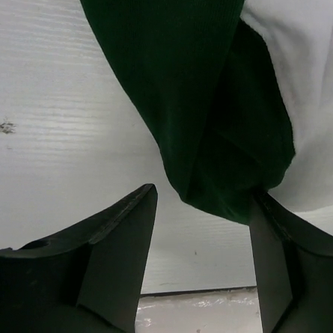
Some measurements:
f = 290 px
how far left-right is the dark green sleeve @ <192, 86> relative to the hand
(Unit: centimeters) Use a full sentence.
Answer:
Seen from the wrist camera, the dark green sleeve @ <192, 86> is offset from the fingertips by 0.3 centimetres left.
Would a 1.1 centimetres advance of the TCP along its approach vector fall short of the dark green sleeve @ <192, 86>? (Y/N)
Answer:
Y.
